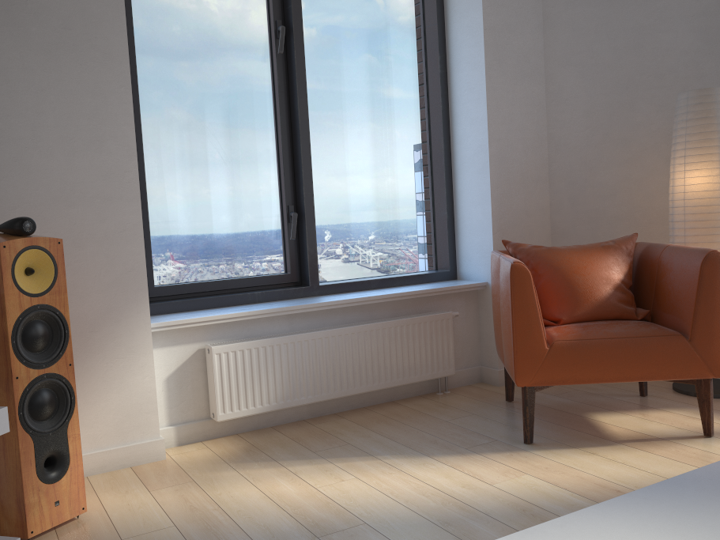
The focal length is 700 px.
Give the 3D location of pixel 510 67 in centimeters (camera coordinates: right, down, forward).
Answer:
(85, -115, 402)

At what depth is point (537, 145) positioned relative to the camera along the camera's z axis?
414 cm

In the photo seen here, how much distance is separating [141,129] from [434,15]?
1.88m

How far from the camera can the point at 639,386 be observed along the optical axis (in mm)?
3672

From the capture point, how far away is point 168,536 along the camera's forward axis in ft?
7.58

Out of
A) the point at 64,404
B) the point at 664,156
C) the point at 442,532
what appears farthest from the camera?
the point at 664,156

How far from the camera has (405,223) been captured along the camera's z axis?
426 centimetres

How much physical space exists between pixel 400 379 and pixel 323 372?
18.4 inches

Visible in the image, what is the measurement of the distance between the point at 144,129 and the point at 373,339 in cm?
157

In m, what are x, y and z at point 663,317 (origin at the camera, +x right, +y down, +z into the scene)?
(1.36, 0.21, 3.18)

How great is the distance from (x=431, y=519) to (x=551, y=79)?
9.19ft

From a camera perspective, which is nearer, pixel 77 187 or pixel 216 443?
pixel 77 187

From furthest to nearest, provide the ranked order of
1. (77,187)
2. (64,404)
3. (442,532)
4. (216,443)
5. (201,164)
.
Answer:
(201,164) → (216,443) → (77,187) → (64,404) → (442,532)

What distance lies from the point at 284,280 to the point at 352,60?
4.37 ft

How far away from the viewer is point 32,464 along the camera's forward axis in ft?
7.56

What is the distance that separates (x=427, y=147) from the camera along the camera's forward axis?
4.32 metres

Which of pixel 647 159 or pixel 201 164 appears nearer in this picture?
pixel 201 164

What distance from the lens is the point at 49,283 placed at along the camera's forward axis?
7.78 feet

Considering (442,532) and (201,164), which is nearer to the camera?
(442,532)

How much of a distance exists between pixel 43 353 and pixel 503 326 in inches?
73.6

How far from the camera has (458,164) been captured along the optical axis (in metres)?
4.21

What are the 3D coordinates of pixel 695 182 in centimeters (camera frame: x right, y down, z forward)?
(167, -44, 353)

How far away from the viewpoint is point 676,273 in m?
3.10
